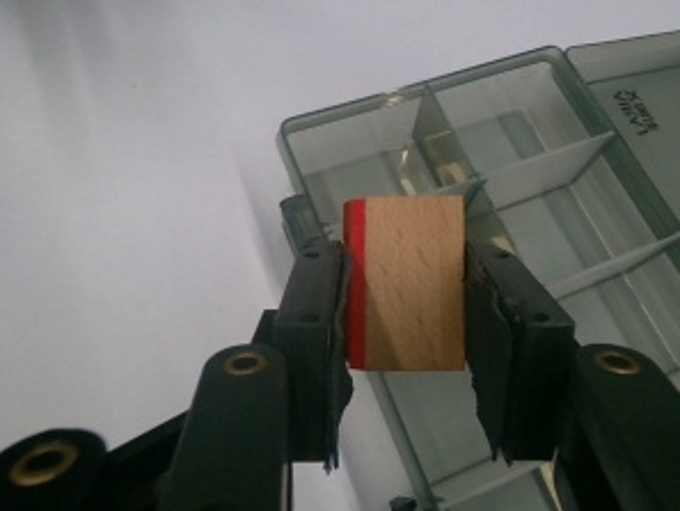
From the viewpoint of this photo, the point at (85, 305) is 8.2 inches away.
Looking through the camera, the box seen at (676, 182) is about 8.9 inches away.
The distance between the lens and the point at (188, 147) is 9.3 inches.
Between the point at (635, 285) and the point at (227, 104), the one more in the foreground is the point at (635, 285).
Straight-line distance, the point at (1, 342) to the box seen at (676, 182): 11.9 inches.
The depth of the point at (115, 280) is 8.4 inches.
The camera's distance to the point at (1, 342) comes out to 8.0 inches.
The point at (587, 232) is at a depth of 8.8 inches.
